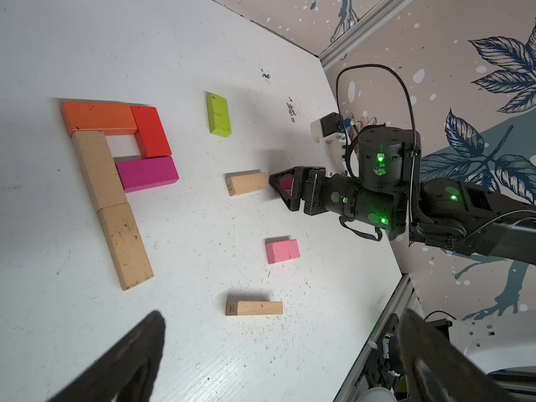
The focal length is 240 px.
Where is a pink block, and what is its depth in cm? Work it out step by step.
Location: (143, 174)
Edges: (144, 159), (150, 187)
Size in pixels = sqrt((150 - 144)^2 + (187 - 159)^2) = 29 px
True size: about 3.1 cm
Distance from the camera = focal length * true size / size in pixels = 240 * 3.1 / 29 = 25.7 cm
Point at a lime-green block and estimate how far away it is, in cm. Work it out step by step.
Location: (216, 103)
Edges: (215, 94), (221, 135)
Size in pixels = sqrt((221 - 215)^2 + (135 - 94)^2) = 41 px
True size: about 6.6 cm
Distance from the camera = focal length * true size / size in pixels = 240 * 6.6 / 41 = 38.6 cm
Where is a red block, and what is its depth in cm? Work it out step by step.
Location: (150, 137)
Edges: (139, 106), (157, 156)
Size in pixels = sqrt((157 - 139)^2 + (156 - 106)^2) = 53 px
True size: about 6.0 cm
Distance from the camera = focal length * true size / size in pixels = 240 * 6.0 / 53 = 27.2 cm
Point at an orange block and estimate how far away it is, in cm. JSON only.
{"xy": [84, 116], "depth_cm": 23.7}
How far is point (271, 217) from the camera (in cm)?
40.2
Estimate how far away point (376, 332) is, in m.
0.518
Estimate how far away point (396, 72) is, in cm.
71.1
